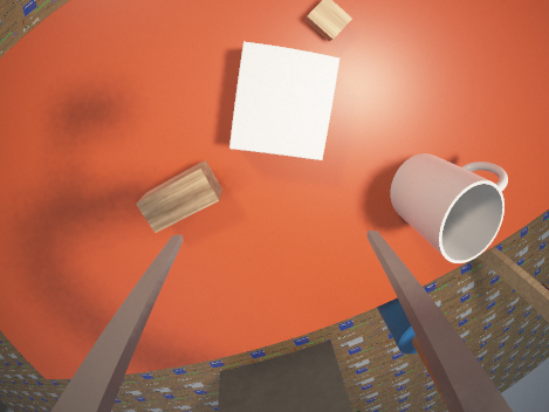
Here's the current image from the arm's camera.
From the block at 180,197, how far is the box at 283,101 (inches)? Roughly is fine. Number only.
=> 5
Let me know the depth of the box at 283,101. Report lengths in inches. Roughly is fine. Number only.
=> 9
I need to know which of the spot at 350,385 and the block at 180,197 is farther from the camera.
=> spot at 350,385
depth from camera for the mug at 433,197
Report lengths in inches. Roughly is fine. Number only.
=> 9
